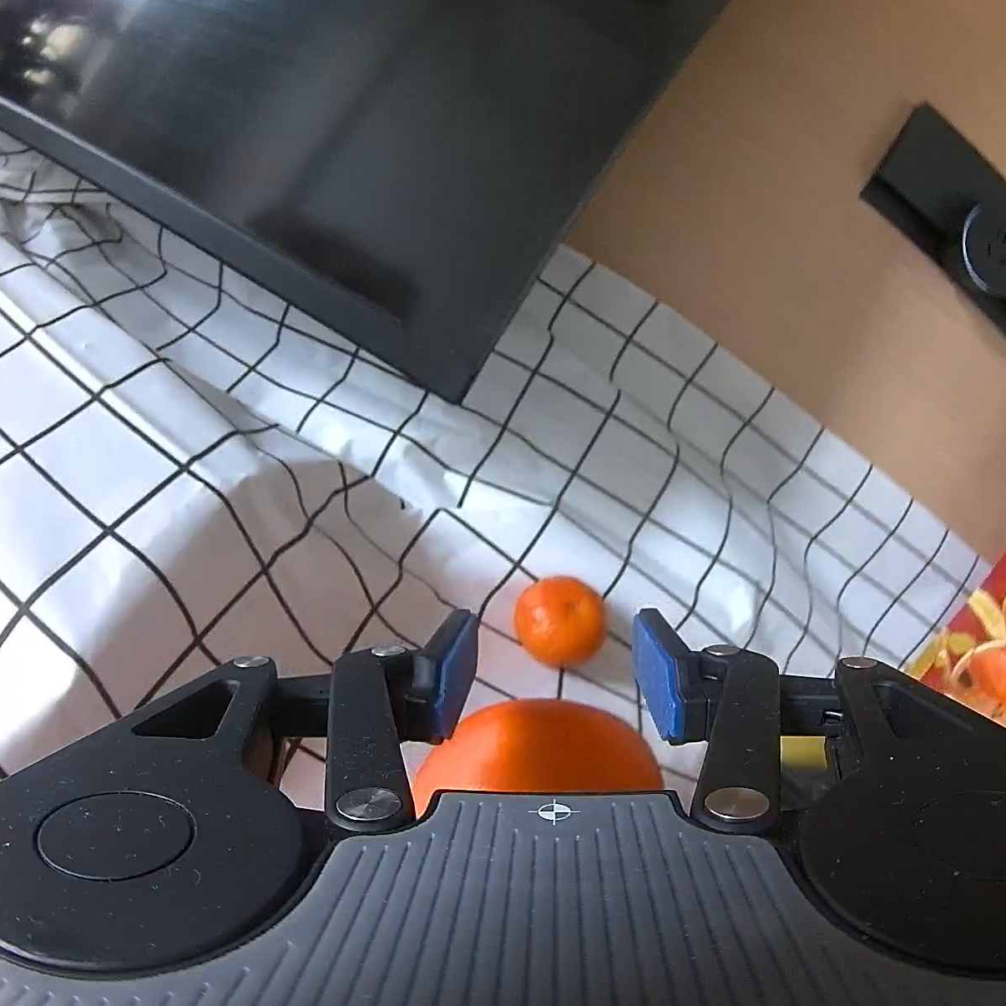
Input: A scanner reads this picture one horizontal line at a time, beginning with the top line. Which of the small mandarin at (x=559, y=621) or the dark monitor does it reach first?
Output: the dark monitor
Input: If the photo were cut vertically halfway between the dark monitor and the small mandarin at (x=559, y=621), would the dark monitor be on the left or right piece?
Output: left
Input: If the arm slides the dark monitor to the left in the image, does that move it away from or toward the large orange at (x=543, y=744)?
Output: away from
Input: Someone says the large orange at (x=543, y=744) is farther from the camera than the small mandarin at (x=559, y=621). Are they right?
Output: no
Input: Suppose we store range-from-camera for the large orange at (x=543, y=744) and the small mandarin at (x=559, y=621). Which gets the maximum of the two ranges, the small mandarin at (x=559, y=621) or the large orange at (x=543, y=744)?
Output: the small mandarin
